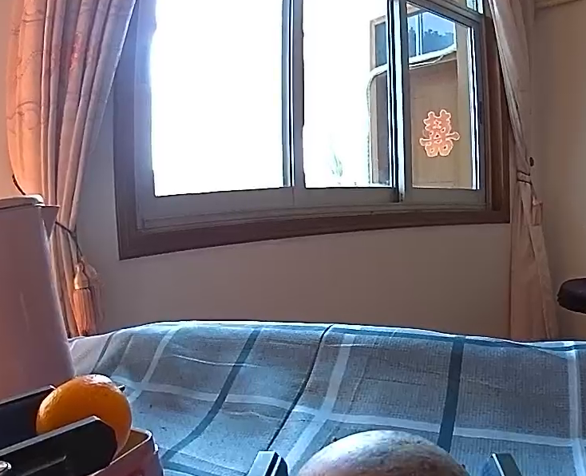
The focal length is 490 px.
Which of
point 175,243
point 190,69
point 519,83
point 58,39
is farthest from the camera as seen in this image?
point 519,83

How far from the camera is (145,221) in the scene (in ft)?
4.331

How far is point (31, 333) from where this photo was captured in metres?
0.463

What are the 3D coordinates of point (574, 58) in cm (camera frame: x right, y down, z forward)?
(141.3, -103.2, 217.9)

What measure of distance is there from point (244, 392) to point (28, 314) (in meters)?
0.251

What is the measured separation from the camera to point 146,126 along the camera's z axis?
1.288 metres

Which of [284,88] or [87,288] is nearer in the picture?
[87,288]

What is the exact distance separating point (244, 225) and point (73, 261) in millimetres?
536

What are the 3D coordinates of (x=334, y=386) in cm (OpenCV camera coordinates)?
(3.5, 12.9, 41.2)

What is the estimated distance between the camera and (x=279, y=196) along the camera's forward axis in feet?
5.230

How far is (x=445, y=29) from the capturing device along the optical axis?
85.41 inches

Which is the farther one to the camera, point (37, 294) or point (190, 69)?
point (190, 69)

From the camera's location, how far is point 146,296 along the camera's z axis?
4.195ft

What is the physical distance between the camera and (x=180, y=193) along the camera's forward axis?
1.387m

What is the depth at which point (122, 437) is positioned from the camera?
16.4 centimetres

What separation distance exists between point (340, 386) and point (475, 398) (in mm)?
117

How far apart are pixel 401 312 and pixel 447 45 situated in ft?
4.355

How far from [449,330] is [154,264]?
4.339 feet

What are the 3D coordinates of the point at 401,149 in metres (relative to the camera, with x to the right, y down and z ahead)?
(0.421, -0.363, 1.923)

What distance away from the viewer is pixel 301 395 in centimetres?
41.4

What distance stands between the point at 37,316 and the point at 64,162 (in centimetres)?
68.7

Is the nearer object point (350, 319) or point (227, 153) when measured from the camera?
point (227, 153)

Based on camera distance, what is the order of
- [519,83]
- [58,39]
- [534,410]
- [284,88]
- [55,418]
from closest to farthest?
[55,418] < [534,410] < [58,39] < [284,88] < [519,83]
